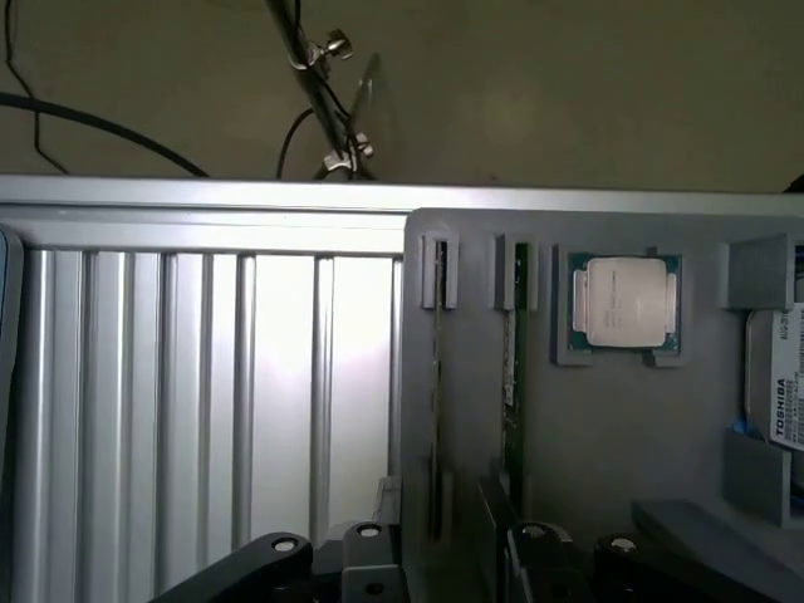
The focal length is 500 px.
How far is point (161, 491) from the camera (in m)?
0.251
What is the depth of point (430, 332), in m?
0.243
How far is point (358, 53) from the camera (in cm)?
111.1
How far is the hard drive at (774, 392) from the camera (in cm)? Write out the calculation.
Actual span ≈ 5.9 cm
Endpoints: (774, 310), (774, 442)
Apparent span = 442 − 310 = 132 px
Depth = focal length × actual span / apparent span = 500 × 5.9 / 132 = 22.3 cm
